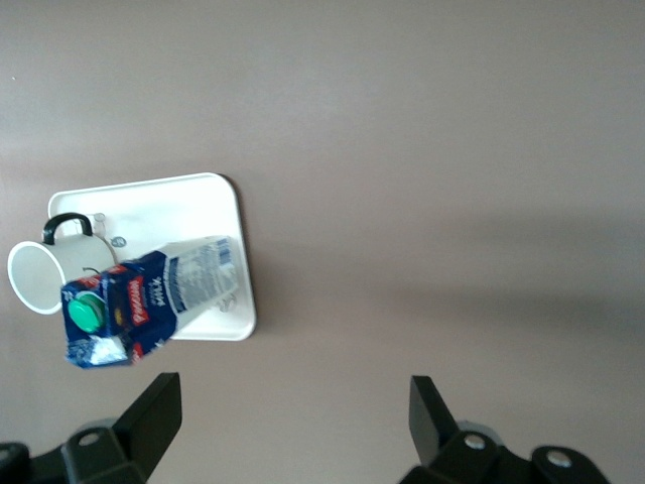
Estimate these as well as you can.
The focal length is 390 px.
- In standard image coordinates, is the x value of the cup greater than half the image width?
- No
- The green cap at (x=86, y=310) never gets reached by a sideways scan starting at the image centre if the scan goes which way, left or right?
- Right
